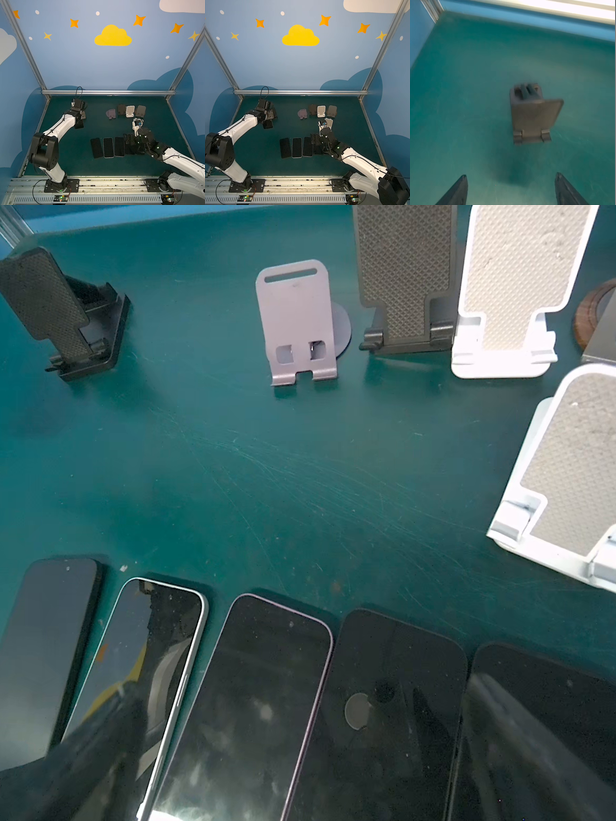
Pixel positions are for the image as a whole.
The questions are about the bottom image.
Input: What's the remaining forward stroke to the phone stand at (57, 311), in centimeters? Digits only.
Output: 33.0
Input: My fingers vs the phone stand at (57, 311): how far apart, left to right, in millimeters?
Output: left: 233
